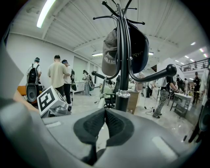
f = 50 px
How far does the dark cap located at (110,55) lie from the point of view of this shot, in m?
0.206 metres.
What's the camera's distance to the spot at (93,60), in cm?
392.1 centimetres.
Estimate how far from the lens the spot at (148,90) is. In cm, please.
274.8 centimetres.
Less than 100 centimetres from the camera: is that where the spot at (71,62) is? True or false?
False.
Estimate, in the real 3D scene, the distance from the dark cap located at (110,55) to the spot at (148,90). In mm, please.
3943 millimetres.
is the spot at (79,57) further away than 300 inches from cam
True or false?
False.
